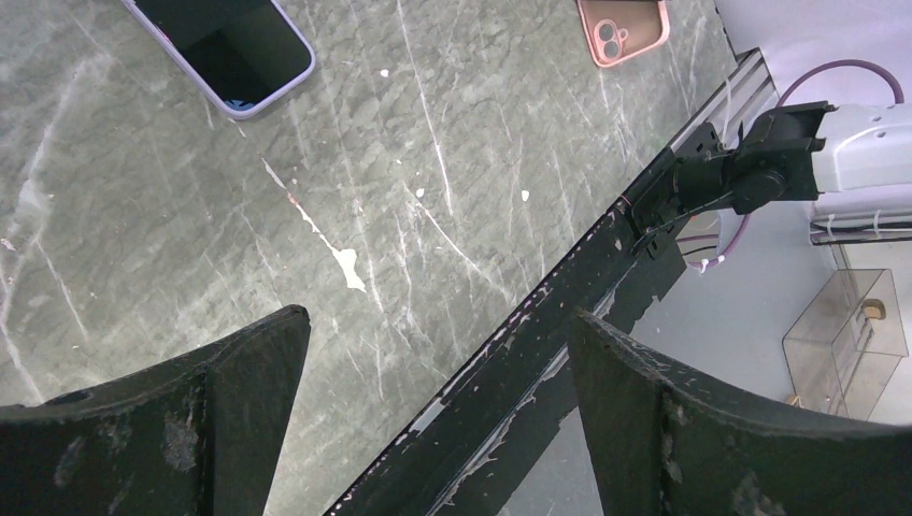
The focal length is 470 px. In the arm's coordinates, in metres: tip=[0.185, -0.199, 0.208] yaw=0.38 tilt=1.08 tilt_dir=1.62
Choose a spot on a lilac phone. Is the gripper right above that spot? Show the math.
Lilac phone: at (232, 40)
Where the gripper would land: (297, 308)
Error right in the picture: about -0.052 m
Error up in the picture: about 0.169 m
Picture right, in the arm's axes = (cos(yaw), sin(yaw)) = (cos(0.38), sin(0.38)) = (0.929, 0.371)
Picture up, in the arm's axes = (-sin(yaw), cos(yaw)) = (-0.371, 0.929)
Move = error right * picture right + error up * picture up = -0.052 * (0.929, 0.371) + 0.169 * (-0.371, 0.929) = (-0.111, 0.138) m
New position = tip + move = (0.185, -0.199) + (-0.111, 0.138) = (0.074, -0.061) m
Distance to move = sqrt((-0.111)^2 + 0.138^2) = 0.177 m
Lined up (within 0.02 m)? 0.177 >= 0.02, so no
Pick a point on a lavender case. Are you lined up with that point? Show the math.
Lavender case: at (236, 113)
Where the gripper would land: (297, 308)
Error right in the picture: about -0.047 m
Error up in the picture: about 0.122 m
Picture right, in the arm's axes = (cos(yaw), sin(yaw)) = (cos(0.38), sin(0.38)) = (0.929, 0.371)
Picture up, in the arm's axes = (-sin(yaw), cos(yaw)) = (-0.371, 0.929)
Move = error right * picture right + error up * picture up = -0.047 * (0.929, 0.371) + 0.122 * (-0.371, 0.929) = (-0.089, 0.096) m
New position = tip + move = (0.185, -0.199) + (-0.089, 0.096) = (0.096, -0.103) m
Distance to move = sqrt((-0.089)^2 + 0.096^2) = 0.131 m
Lined up (within 0.02 m)? 0.131 >= 0.02, so no
